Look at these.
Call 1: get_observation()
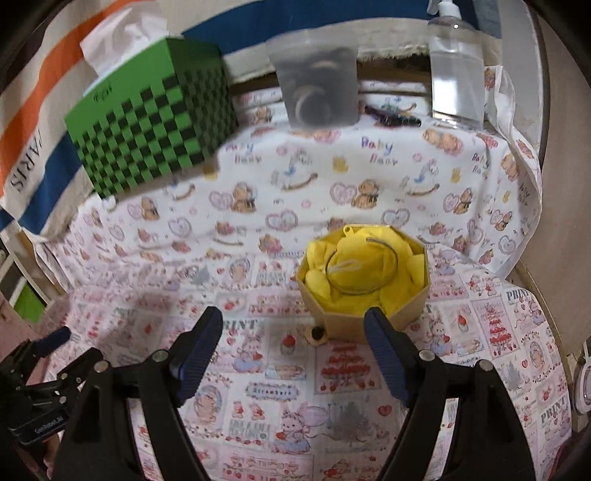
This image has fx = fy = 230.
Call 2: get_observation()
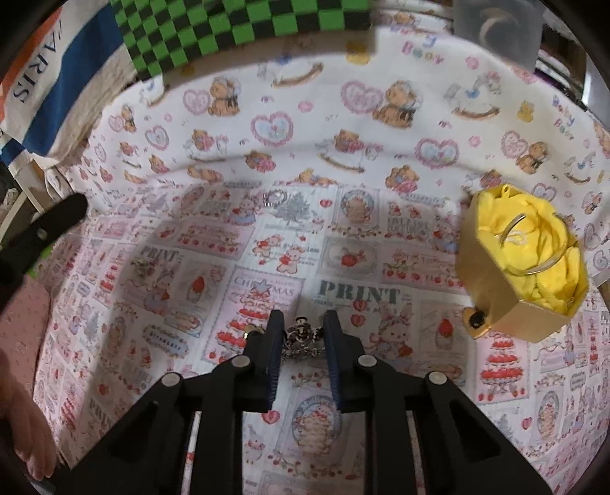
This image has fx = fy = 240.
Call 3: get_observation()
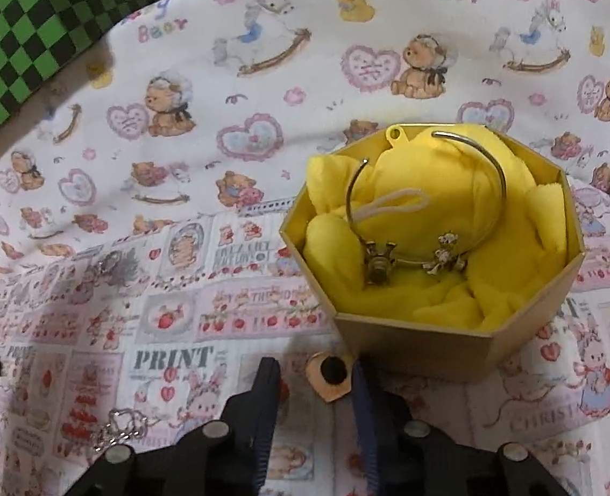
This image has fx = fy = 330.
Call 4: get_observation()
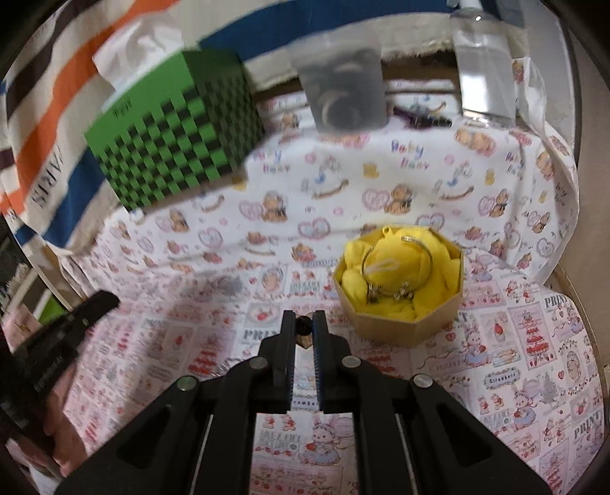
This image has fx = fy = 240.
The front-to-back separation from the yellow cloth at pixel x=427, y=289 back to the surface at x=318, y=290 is 0.065 m.
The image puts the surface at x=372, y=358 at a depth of 0.180 m.
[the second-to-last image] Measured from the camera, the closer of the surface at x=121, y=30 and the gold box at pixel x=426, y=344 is the gold box at pixel x=426, y=344.
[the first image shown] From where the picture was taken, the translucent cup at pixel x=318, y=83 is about 0.167 m away.
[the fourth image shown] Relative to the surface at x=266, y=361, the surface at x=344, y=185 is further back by 0.140 m.
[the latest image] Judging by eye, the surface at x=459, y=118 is 0.178 m from the camera.
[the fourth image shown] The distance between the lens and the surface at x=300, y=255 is 0.289 m.
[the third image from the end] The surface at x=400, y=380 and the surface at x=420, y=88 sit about 0.166 m from each other.
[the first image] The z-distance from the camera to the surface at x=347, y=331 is 0.173 m.
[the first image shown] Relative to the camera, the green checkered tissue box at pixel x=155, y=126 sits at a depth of 0.156 m.
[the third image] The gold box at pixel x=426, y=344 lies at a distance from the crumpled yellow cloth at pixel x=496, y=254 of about 0.055 m.
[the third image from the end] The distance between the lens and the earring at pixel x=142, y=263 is 0.182 m.
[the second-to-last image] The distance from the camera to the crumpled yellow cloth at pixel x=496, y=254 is 0.118 m.
